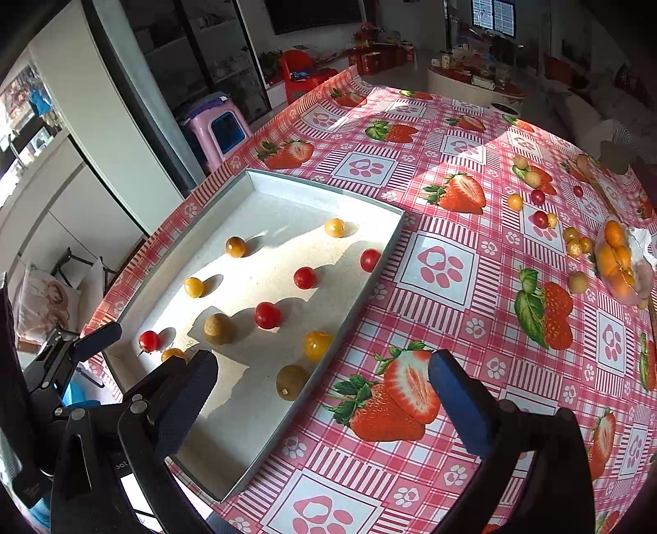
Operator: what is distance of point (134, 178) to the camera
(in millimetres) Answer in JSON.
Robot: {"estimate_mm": 882}
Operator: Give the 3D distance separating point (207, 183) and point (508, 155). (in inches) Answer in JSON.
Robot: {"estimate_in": 18.5}
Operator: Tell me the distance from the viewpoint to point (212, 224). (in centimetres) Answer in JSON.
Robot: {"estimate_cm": 28.6}
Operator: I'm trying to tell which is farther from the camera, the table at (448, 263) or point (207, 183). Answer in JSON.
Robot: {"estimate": "point (207, 183)"}
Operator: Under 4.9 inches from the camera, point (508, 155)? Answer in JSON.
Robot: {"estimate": false}
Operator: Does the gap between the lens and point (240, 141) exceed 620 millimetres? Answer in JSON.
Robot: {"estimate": true}
